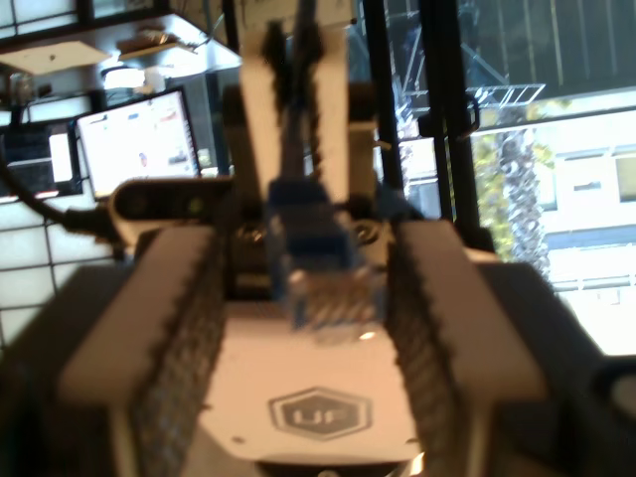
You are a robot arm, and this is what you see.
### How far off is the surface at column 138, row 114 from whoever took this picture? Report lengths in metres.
1.90 metres

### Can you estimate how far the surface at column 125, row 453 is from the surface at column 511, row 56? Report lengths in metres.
2.89 metres

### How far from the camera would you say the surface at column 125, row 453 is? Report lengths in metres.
0.07 metres

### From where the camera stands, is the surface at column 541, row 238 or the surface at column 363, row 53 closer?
The surface at column 363, row 53

